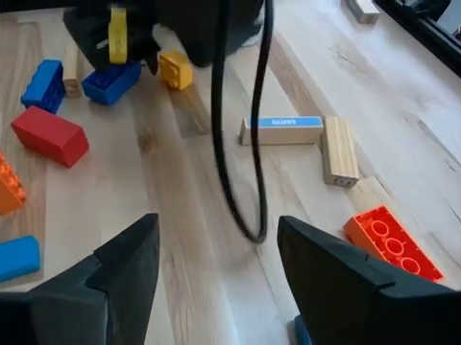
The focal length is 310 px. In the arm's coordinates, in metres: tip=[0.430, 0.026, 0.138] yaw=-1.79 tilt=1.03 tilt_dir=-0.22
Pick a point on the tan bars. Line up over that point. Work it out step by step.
Tan bars: pixel (339, 149)
Going straight down, the gripper lands at: (208, 322)
Gap right in the picture: about 0.126 m
Gap up in the picture: about 0.147 m
Picture right, in the arm's axes = (cos(yaw), sin(yaw)) = (cos(-1.79), sin(-1.79)) = (-0.217, -0.976)
Picture up, in the arm's axes = (-sin(yaw), cos(yaw)) = (0.976, -0.217)
Move = gap right * picture right + gap up * picture up = 0.126 * (-0.217, -0.976) + 0.147 * (0.976, -0.217) = (0.116, -0.155) m
New position = tip + move = (0.430, 0.026) + (0.116, -0.155) = (0.546, -0.129) m
Distance to move = sqrt(0.116^2 + (-0.155)^2) = 0.194 m
Lined up to begin with (within 0.02 m)? 0.194 >= 0.02, so no
